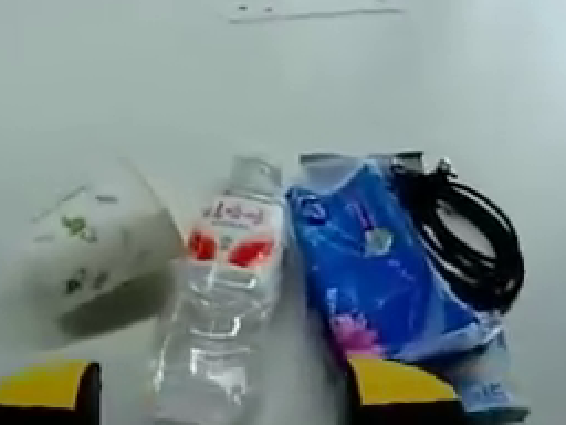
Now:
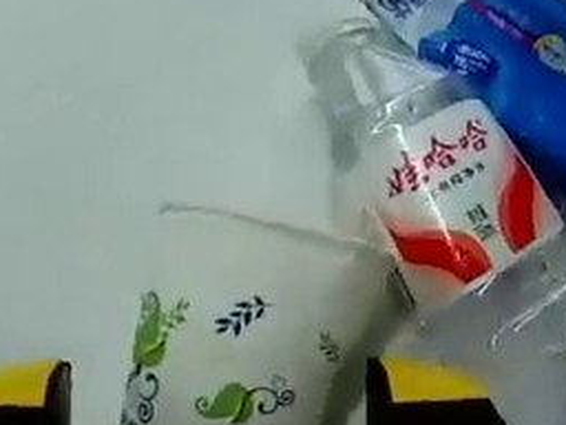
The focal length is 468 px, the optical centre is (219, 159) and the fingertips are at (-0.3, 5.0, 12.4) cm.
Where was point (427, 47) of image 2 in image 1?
[296, 192]
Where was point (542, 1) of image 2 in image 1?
[388, 209]
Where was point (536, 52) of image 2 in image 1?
[365, 233]
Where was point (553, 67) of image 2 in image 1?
[369, 247]
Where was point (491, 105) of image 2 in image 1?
[304, 234]
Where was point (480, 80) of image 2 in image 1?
[309, 221]
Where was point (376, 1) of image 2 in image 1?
[307, 168]
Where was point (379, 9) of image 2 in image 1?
[306, 172]
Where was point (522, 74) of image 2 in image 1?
[339, 234]
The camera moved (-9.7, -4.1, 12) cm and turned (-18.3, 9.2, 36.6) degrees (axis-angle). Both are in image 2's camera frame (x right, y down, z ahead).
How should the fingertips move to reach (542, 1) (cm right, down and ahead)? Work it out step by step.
Same point in image 1: (388, 209)
Lens distortion: too large to triangulate
Depth by eye ~ 14.6 cm
Right of the camera ~ 12.9 cm
Down from the camera ~ -6.3 cm
Offset = (right, down, depth) - fingertips = (12.9, -6.3, 14.6) - (-0.3, 5.0, 12.4) = (13.2, -11.3, 2.2) cm
Is that point where the fingertips would close? no
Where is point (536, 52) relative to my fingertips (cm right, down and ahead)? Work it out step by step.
Same point in image 1: (365, 233)
Lens distortion: too large to triangulate
Depth by eye ~ 15.0 cm
Right of the camera ~ 12.5 cm
Down from the camera ~ -4.2 cm
Offset = (right, down, depth) - fingertips = (12.5, -4.2, 15.0) - (-0.3, 5.0, 12.4) = (12.8, -9.2, 2.6) cm
Is that point where the fingertips would close? no
